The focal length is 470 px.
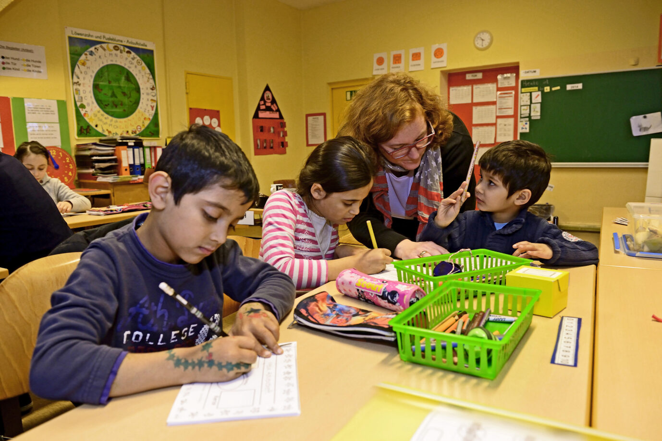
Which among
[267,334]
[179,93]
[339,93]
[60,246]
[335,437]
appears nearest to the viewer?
[335,437]

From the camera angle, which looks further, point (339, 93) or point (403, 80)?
point (339, 93)

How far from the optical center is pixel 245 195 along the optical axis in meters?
0.95

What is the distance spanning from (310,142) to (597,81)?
326cm

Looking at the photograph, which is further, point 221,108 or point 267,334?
point 221,108

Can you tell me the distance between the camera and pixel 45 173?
3584mm

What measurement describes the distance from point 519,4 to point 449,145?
3.40 meters

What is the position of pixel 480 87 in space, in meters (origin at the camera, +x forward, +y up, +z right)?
(4.86, 1.37, 1.53)

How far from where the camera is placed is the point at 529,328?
3.21 ft

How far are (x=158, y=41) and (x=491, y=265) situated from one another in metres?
4.30

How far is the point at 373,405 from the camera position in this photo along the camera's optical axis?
637 millimetres

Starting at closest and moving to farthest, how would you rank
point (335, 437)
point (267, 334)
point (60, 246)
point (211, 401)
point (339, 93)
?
1. point (335, 437)
2. point (211, 401)
3. point (267, 334)
4. point (60, 246)
5. point (339, 93)

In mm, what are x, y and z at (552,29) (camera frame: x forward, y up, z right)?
(4363, 1765, 2046)

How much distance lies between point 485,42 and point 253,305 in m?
4.49

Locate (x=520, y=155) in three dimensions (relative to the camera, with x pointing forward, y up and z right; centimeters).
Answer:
(163, 23, 65)

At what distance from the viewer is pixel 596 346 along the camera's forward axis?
0.89 metres

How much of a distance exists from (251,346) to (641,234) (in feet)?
5.01

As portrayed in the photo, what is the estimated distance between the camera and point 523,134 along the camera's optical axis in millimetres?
4641

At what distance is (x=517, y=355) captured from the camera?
853mm

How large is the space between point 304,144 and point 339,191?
483 cm

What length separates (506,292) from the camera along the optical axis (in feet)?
3.28

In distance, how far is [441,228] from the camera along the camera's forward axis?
1.68 metres

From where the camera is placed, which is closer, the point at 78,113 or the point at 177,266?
the point at 177,266
